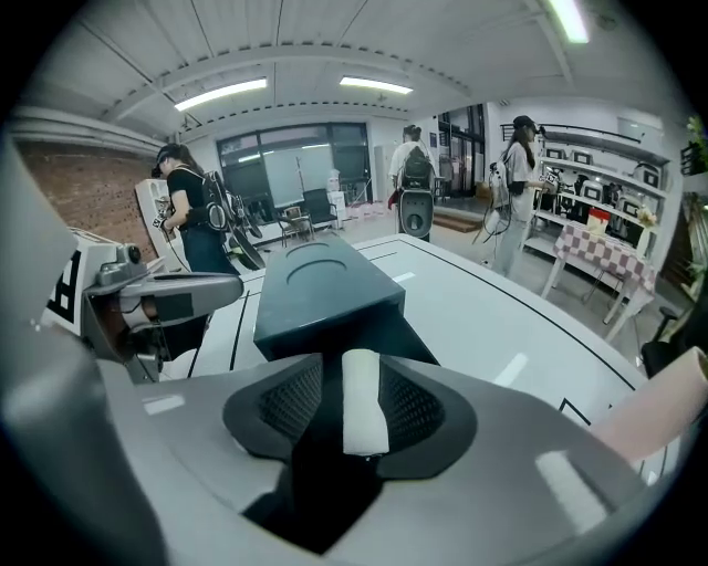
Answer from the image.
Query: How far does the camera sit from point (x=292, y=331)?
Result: It's roughly 13.2 centimetres from the lens.
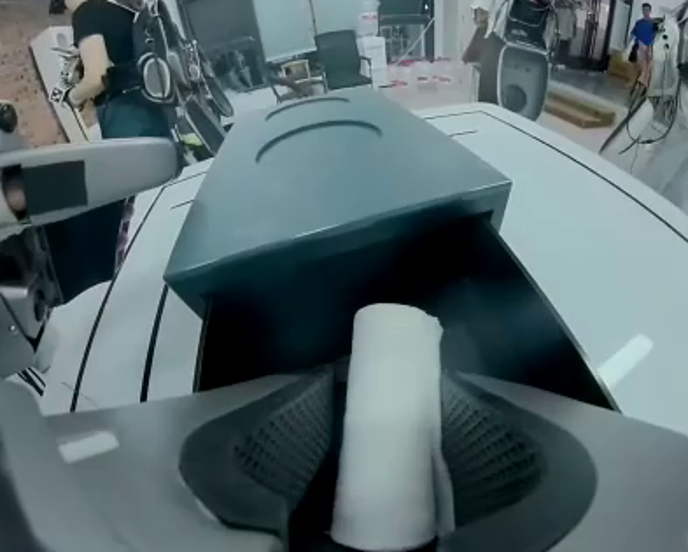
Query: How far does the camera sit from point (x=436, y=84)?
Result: It's roughly 301.8 centimetres from the lens.
